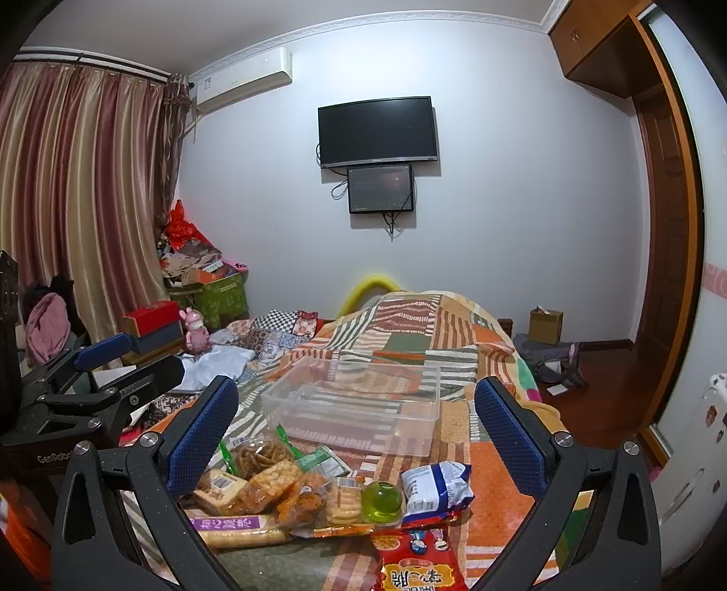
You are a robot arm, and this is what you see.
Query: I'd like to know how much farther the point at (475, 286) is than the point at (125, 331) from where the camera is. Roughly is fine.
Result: 2 ft
